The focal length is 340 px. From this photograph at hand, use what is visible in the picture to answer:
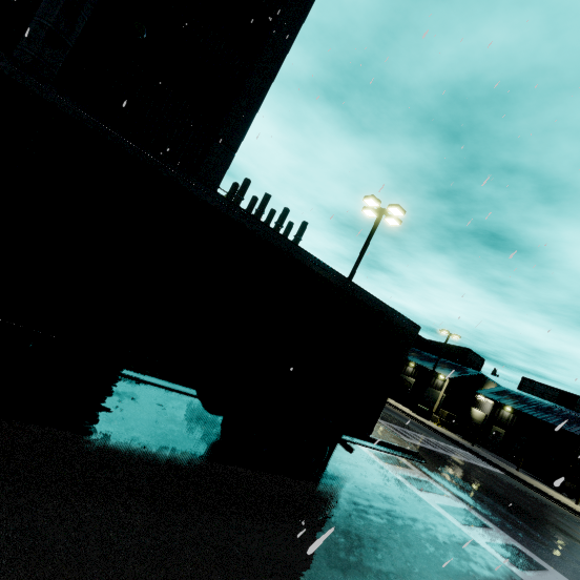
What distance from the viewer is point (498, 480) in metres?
19.6

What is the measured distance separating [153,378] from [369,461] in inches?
276

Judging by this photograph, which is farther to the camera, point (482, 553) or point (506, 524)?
point (506, 524)

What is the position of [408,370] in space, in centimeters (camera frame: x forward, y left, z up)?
(5044, -1765, -1286)

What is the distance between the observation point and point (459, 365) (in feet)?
147

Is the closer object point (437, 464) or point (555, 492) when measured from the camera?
point (437, 464)

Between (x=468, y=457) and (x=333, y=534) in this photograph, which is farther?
(x=468, y=457)

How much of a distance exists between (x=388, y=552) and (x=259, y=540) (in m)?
2.70

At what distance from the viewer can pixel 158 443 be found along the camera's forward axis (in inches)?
210

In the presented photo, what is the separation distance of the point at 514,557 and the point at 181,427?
29.1ft

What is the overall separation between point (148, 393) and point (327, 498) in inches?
170

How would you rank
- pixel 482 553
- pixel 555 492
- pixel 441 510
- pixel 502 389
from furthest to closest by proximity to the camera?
pixel 502 389 > pixel 555 492 > pixel 441 510 > pixel 482 553

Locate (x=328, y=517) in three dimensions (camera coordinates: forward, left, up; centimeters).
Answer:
(567, -65, -404)

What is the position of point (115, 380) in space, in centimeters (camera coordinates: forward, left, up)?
(700, 375, -204)

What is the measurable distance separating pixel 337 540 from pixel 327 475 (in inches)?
97.1

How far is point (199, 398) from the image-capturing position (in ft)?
26.2

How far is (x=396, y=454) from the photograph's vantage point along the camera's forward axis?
12937 mm

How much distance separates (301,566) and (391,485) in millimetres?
5905

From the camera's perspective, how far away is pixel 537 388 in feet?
148

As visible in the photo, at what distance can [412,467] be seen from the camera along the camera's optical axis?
1243cm

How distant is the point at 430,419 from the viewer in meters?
35.9

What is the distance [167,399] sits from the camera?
24.2ft

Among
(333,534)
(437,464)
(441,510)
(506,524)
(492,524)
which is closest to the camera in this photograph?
(333,534)
